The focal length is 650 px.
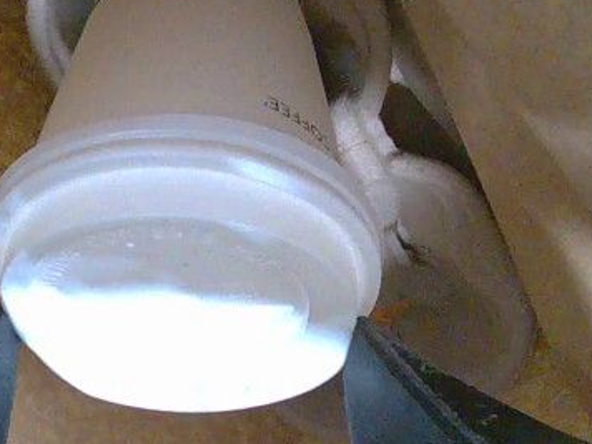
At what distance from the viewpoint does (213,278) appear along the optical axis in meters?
0.131

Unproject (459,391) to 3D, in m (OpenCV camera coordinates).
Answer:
(0.024, 0.026, 0.101)

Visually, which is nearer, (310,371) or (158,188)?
(158,188)

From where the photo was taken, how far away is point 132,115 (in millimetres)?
126

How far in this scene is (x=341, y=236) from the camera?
13.2cm

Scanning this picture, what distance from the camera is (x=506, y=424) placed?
88mm

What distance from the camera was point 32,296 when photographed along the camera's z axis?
0.427ft

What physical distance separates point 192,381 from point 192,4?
3.67 inches

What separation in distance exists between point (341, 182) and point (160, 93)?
0.041 metres

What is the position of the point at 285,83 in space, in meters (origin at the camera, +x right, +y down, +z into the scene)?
(-0.003, -0.032, 0.152)

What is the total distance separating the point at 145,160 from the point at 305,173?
30mm

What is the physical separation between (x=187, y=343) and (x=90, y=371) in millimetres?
24

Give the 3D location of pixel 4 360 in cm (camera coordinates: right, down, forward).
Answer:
(-5.8, 2.8, 12.3)

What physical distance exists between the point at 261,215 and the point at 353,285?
2.9 cm

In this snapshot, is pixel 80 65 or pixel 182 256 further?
pixel 80 65

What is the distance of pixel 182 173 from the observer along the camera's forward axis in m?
0.116

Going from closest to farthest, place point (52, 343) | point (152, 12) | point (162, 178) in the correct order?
point (162, 178) → point (52, 343) → point (152, 12)

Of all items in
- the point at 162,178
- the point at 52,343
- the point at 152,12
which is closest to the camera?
the point at 162,178

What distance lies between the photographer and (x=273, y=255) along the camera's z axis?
0.128 metres

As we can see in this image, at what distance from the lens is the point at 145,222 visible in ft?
0.388

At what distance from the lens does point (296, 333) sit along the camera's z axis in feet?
0.467

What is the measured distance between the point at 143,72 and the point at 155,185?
3.7 centimetres
